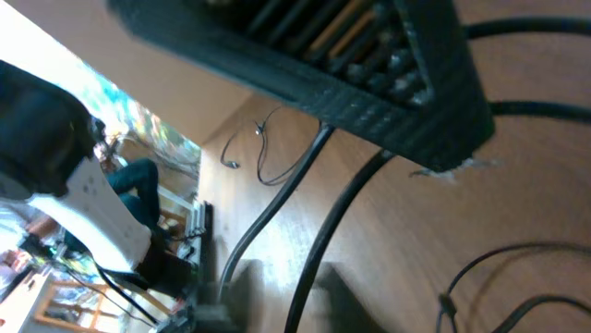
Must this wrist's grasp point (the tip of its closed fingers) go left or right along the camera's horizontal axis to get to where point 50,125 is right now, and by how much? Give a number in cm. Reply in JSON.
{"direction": "left", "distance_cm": 20.5}

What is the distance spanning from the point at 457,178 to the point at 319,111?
1.058 ft

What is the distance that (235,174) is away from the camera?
2.319 feet

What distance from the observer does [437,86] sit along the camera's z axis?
60 millimetres

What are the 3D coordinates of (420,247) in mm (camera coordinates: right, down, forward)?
(136, 87, 317)

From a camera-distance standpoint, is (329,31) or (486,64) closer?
(329,31)

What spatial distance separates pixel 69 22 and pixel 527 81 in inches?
37.48

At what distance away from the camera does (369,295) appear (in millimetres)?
324

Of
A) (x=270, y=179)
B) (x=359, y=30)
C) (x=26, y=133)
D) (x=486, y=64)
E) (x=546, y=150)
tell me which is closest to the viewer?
(x=359, y=30)

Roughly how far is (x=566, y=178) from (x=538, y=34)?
21.4cm

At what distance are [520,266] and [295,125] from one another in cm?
47.5

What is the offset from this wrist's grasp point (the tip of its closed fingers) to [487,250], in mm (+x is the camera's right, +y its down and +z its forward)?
(179, 43, 179)

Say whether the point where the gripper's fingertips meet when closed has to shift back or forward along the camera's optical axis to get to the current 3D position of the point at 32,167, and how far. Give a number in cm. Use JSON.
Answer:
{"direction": "forward", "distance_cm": 14.2}

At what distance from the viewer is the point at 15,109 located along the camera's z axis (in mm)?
237

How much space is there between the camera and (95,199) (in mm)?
321

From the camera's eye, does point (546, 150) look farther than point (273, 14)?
Yes

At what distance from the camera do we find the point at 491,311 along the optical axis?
246 millimetres

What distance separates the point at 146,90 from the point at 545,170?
3.028 feet

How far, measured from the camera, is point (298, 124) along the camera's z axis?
25.40 inches

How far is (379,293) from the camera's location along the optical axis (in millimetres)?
318

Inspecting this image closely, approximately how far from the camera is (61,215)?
0.988 ft

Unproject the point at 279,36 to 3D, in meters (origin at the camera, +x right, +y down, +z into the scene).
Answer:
(-0.003, -0.026, 0.061)

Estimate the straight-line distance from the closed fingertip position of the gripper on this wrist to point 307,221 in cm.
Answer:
36.4

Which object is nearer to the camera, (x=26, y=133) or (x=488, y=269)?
(x=26, y=133)

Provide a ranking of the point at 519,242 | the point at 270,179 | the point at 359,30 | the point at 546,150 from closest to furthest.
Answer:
the point at 359,30 → the point at 519,242 → the point at 546,150 → the point at 270,179

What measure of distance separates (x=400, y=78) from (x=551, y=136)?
0.328 metres

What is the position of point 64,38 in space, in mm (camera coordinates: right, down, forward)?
(-581, -323, 754)
